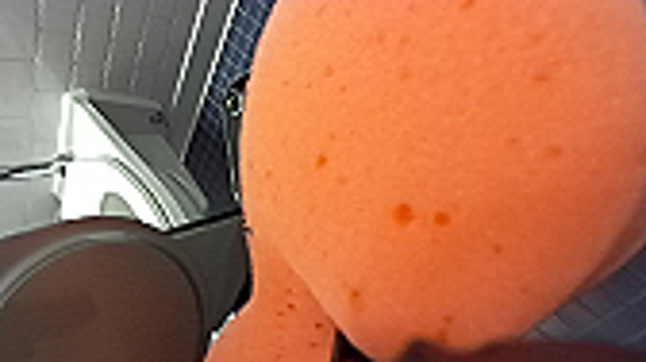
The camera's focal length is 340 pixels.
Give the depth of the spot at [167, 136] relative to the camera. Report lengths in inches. 44.2
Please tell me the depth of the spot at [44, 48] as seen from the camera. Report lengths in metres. 0.811
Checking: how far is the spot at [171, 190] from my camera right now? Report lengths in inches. 31.1
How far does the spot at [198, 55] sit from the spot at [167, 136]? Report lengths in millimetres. 284
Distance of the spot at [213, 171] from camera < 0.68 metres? No
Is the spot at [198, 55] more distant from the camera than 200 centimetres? No
